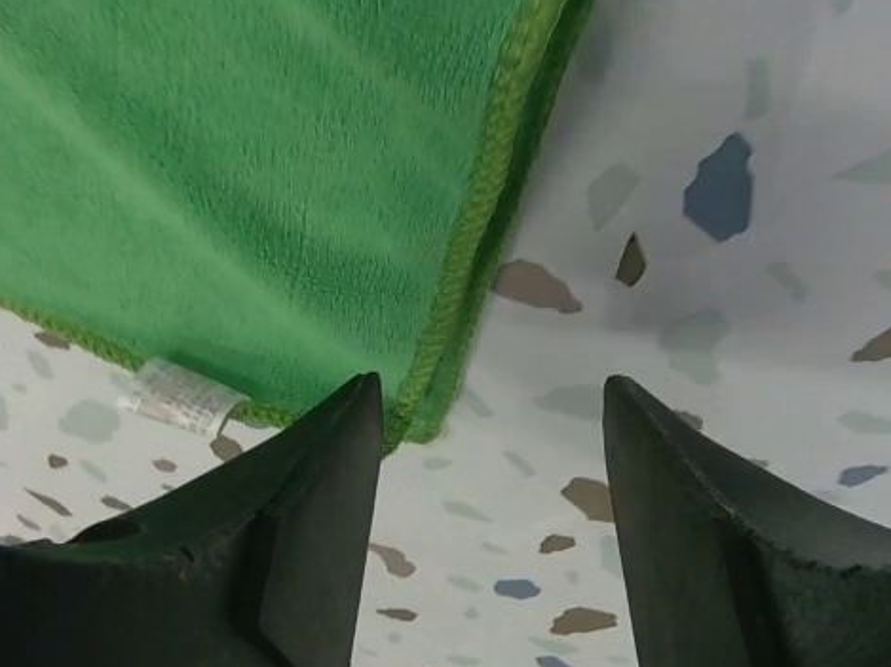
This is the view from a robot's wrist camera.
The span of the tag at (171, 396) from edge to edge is 14mm.
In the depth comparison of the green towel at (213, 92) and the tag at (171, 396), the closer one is the green towel.
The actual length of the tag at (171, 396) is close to 25mm.
